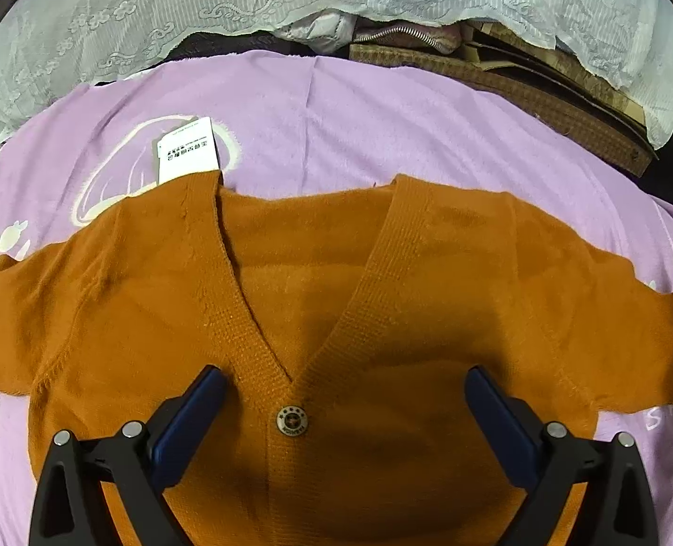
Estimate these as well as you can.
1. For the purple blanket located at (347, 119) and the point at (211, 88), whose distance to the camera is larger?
The point at (211, 88).
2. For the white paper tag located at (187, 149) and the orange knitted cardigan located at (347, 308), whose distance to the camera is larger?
The white paper tag.
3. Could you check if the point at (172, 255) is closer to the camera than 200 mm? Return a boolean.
True
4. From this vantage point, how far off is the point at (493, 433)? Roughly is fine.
Approx. 8 cm.
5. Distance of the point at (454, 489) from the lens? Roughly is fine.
Approx. 9 cm.
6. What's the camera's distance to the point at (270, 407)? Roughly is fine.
Approx. 10 cm.
